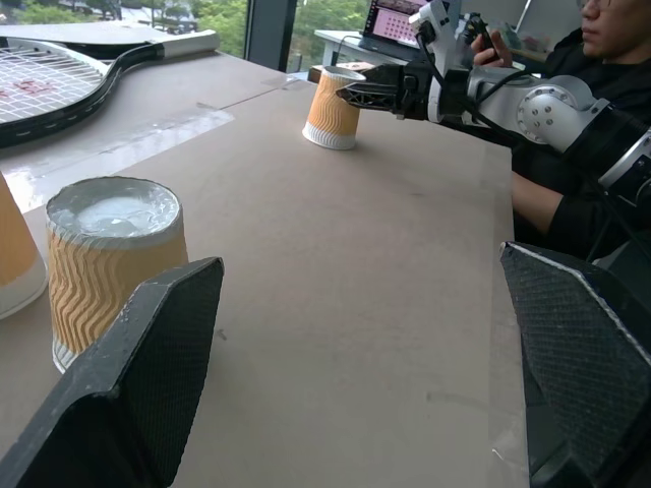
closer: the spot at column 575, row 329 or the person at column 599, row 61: spot at column 575, row 329
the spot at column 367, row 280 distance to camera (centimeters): 31
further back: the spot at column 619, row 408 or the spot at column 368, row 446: spot at column 368, row 446
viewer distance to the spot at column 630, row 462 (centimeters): 6
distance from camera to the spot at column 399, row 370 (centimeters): 25
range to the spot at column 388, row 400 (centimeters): 23
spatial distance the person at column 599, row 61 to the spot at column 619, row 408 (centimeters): 104
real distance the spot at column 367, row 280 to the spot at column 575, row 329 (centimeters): 24
